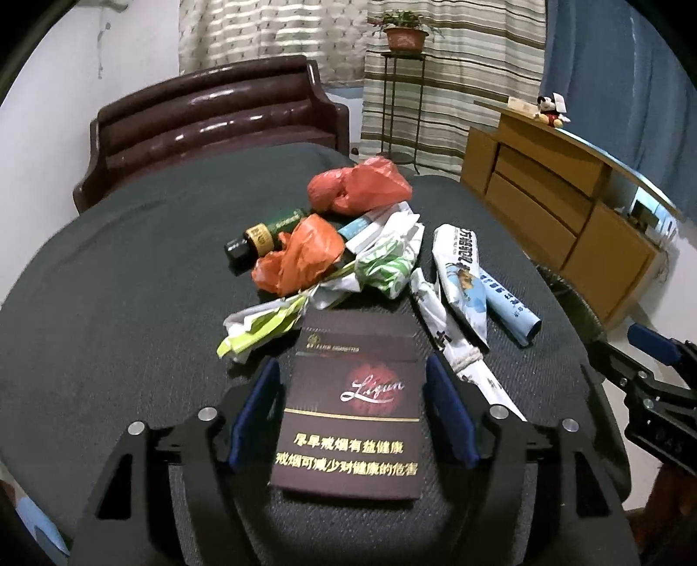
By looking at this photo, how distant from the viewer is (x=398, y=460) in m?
0.073

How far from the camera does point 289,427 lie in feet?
0.270

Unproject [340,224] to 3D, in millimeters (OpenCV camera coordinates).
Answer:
(-10, -55, 213)

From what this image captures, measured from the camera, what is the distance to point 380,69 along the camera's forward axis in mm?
1441

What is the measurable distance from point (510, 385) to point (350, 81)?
2.250 metres

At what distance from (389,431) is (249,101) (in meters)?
2.091

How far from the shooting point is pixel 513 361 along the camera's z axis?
12.1cm

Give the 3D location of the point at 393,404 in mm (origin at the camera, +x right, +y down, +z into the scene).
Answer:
(14, 40, 88)

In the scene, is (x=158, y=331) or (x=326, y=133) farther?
(x=326, y=133)

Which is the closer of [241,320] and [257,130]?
[241,320]

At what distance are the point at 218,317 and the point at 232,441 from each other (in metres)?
0.100

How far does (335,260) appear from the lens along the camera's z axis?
0.138 metres

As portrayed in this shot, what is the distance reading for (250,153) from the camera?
0.444 metres

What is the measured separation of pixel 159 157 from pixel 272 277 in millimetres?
1919

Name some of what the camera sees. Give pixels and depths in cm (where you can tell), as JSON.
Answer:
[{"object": "small dark bottle", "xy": [262, 235], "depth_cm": 17.2}, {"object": "flat maroon cigarette pack", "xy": [355, 405], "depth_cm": 8.9}, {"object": "dark woven tablecloth", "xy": [109, 278]}]

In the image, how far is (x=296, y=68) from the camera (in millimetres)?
1423

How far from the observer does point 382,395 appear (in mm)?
91

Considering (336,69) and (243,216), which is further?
(336,69)
